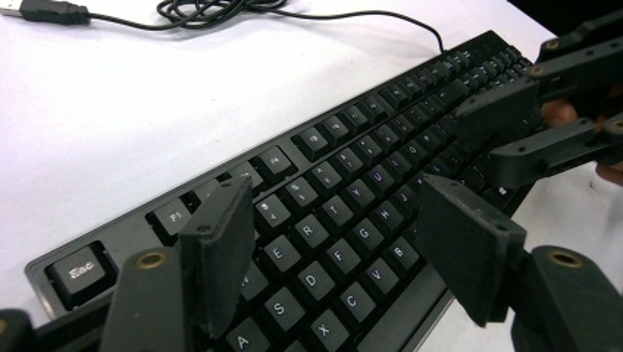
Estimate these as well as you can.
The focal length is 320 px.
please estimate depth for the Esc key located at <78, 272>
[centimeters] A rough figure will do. 12 cm
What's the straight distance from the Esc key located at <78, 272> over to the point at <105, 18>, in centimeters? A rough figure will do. 17 cm
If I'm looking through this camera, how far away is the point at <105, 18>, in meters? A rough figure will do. 0.21 m
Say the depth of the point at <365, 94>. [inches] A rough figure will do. 9 in
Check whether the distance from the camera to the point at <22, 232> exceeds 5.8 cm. yep
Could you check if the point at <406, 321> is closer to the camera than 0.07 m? nope
